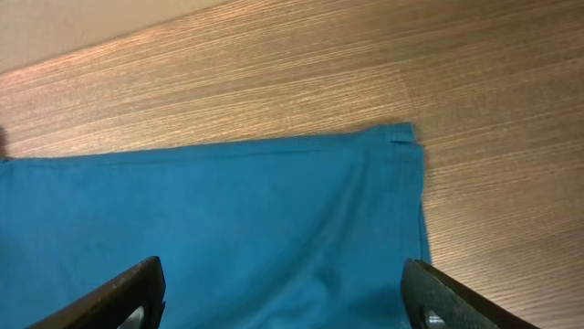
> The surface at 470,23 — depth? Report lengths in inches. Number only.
12.1
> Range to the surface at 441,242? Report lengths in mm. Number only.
266
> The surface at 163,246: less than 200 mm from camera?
no
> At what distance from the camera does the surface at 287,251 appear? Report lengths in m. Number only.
0.278
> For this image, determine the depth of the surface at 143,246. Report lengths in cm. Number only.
29.4
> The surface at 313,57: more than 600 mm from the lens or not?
no
